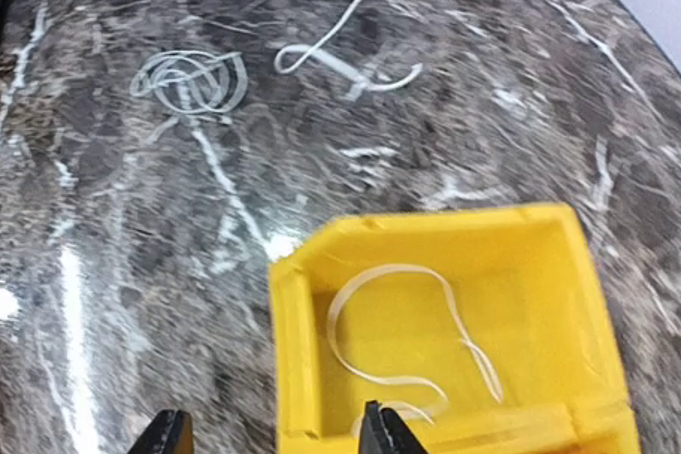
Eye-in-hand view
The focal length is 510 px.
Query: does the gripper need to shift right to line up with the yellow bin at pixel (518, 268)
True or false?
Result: true
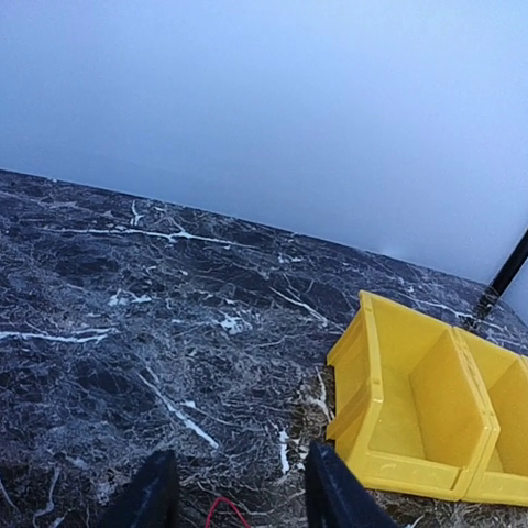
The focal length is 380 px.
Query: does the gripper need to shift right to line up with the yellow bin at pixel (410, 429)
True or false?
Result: true
